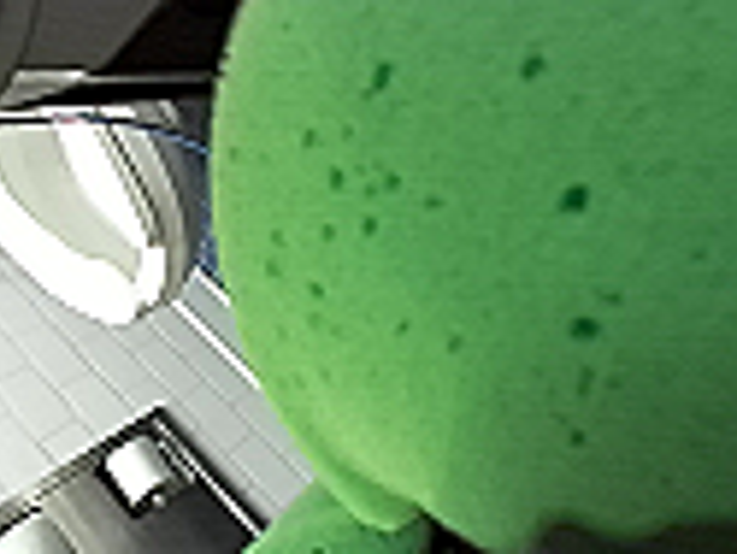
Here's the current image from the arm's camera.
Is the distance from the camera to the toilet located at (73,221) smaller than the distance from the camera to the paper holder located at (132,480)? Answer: Yep
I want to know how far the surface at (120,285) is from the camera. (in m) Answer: 0.766 metres
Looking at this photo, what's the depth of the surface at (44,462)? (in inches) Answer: 38.5 inches
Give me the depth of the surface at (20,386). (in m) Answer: 1.053 metres
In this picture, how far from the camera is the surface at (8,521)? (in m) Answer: 0.905 metres
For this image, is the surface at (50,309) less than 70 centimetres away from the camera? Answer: Nope
